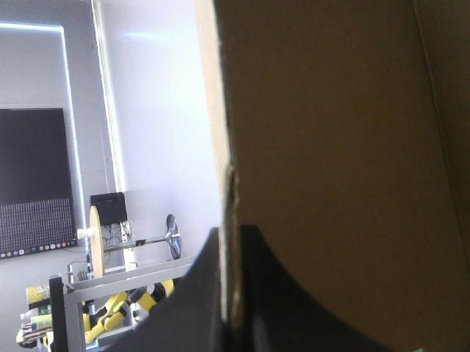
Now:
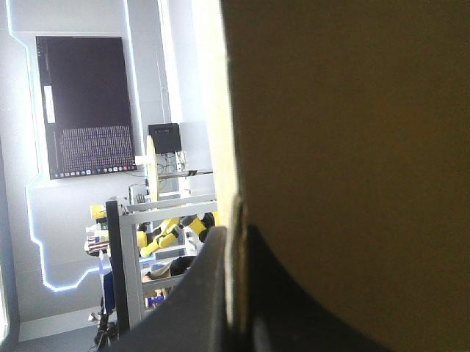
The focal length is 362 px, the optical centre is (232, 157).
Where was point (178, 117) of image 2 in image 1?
[122, 186]
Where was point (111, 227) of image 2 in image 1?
[55, 308]
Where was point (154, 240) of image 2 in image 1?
[99, 322]
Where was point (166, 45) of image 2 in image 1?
[109, 115]
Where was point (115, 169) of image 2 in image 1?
[52, 246]
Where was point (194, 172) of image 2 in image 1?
[143, 242]
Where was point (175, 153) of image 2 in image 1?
[120, 224]
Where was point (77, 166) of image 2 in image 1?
[10, 245]
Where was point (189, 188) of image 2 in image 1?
[136, 260]
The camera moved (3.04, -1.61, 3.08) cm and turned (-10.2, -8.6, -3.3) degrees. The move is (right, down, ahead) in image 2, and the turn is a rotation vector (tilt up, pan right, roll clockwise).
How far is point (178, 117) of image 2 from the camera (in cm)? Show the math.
Same point in image 1: (122, 186)
Lens distortion: small
With the camera's turn undone = (122, 186) rotated by (10.2, 8.6, 3.3) degrees = (179, 117)
Disparity in x = 179 - 178 = 1 px, too small to triangulate
Depth by eye ≈ 471.7 cm
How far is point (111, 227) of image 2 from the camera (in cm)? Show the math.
Same point in image 1: (55, 308)
Lens distortion: small
With the camera's turn undone = (55, 308) rotated by (10.2, 8.6, 3.3) degrees = (120, 223)
Disparity in x = 120 - 111 = 9 px, too small to triangulate
Depth by eye ≈ 158.0 cm
